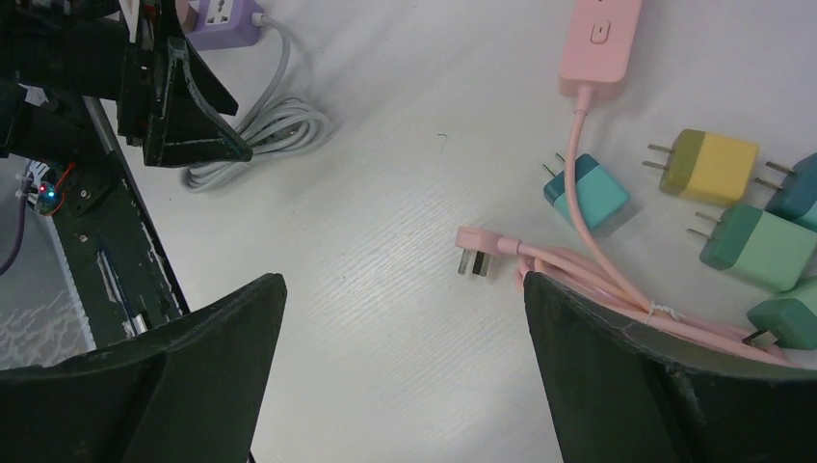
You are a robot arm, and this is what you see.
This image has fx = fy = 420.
**If the green plug at (758, 248) is to end up where the teal plug at (602, 195) is now, must it go right or left in the camera view?
A: right
B: left**
B: left

**If you swept your eyes up from the bottom edge of the picture, which of the yellow plug at (710, 164) or the green plug at (758, 248) would you come to first?
A: the yellow plug
B: the green plug**
B: the green plug

**Seen from the wrist camera, if the teal plug at (602, 195) were carried over to a box held by the gripper, which way would the teal plug at (602, 195) move, left or right?
A: left
B: right**
A: left

